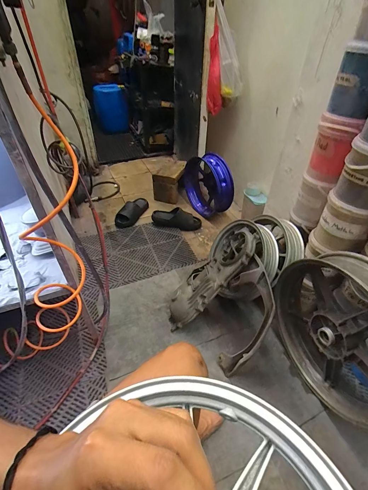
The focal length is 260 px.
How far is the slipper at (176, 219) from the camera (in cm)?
151.6
